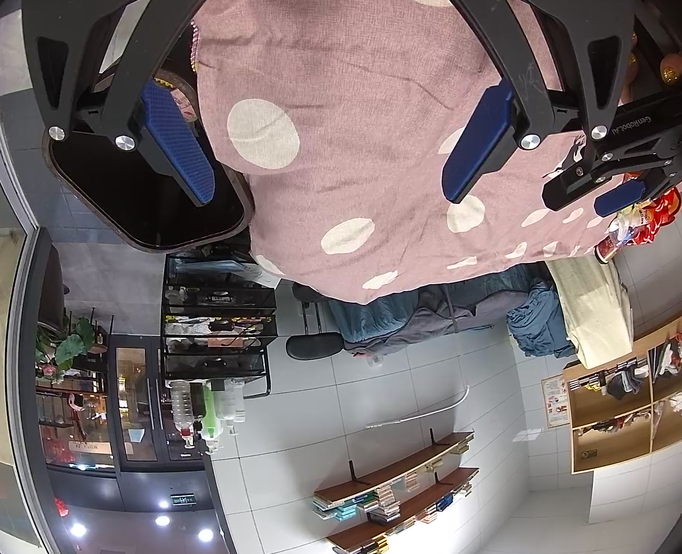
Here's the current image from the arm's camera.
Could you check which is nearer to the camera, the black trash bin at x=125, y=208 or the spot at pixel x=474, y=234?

The nearer one is the black trash bin at x=125, y=208.

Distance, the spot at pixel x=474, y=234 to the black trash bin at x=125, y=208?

Close to 1.9 feet.

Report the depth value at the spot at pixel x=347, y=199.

About 0.9 feet from the camera.

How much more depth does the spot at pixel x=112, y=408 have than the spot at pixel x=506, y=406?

The spot at pixel x=112, y=408 is 1.4 feet farther back.

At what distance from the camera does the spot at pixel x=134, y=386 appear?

Roughly 10.4 feet.

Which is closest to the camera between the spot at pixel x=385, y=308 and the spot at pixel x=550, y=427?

I'd say the spot at pixel x=385, y=308.

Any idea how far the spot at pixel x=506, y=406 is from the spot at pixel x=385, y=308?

Around 7.4 feet, point to point.

